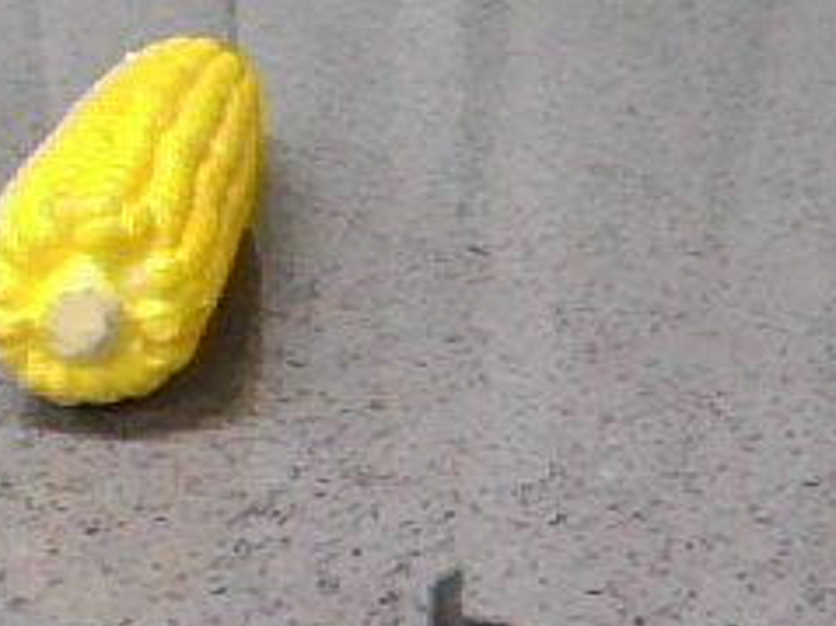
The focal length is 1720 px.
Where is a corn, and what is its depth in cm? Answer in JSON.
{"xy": [106, 250], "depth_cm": 32.6}
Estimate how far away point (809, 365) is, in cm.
37.6
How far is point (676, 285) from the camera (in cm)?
41.4
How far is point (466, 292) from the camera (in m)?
0.41
